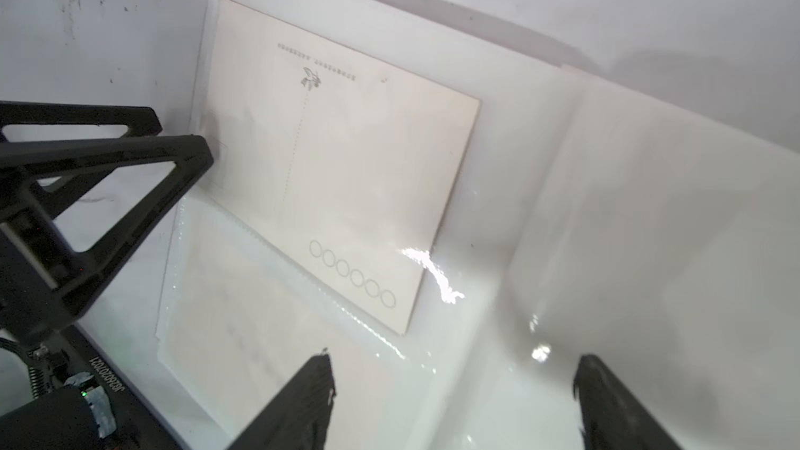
**Check whether the width of the cream card near (350,157) is under 3 inches. (yes/no)**
no

**How far does the camera sit from the cream card near (350,157)? Round it.**
approximately 6 inches

